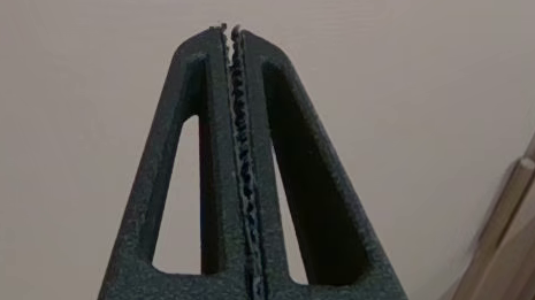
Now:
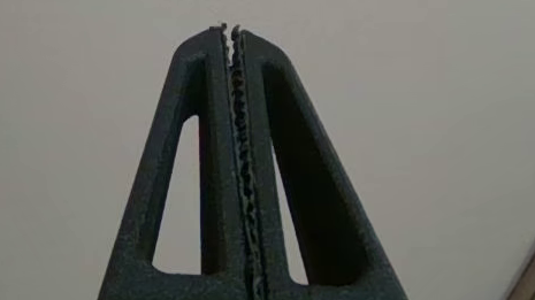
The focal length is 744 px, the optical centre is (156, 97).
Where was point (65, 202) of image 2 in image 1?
[72, 139]
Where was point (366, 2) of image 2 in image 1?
out of view
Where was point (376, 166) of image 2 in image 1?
[356, 102]
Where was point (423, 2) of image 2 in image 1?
out of view
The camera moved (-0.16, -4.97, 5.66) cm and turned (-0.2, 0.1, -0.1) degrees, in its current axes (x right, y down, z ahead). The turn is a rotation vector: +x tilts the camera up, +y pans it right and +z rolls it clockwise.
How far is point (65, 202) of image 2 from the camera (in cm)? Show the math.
In image 1: (72, 139)
Lens distortion: small
Corrected for the turn = (72, 139) rotated by (0.2, -0.1, 0.1) degrees = (71, 136)
Parallax in y = 136 - 202 = -66 px
Pixels from centre = 136 - 97 = 39 px
Depth = (focal length * move down - pixels from centre * move ahead) / parallax = (744 * (-4.97) - 39 * 5.66) / (-66) = (-3697.68 - 220.74) / (-66) = -3918.42 / (-66) = 59.4 cm
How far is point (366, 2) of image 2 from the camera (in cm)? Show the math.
In image 1: out of view, so can't triangulate
Estimated depth ~ 46.5 cm
